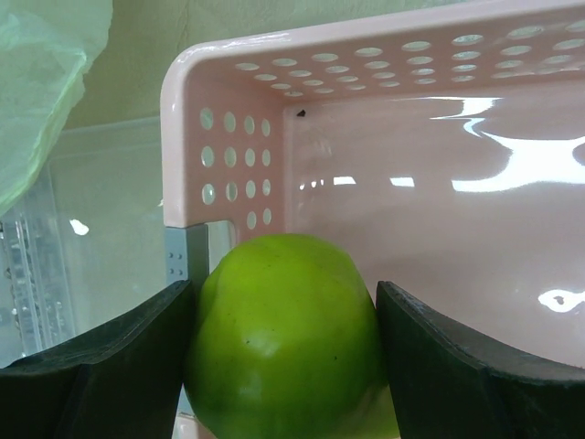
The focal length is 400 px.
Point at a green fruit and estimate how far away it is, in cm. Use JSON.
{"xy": [286, 338], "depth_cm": 11.2}
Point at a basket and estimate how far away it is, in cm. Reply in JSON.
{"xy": [208, 119], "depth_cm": 15.5}
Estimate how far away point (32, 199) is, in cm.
28.9
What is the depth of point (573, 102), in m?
0.166
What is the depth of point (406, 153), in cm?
19.3
